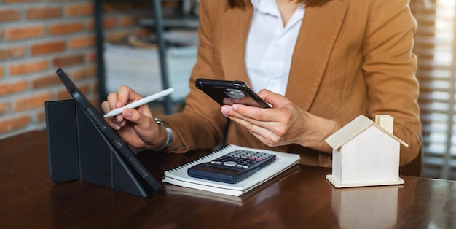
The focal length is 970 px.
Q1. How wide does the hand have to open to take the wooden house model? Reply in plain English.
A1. Around 3.9 inches across.

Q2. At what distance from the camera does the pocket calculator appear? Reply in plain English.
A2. Estimated at 44.9 inches.

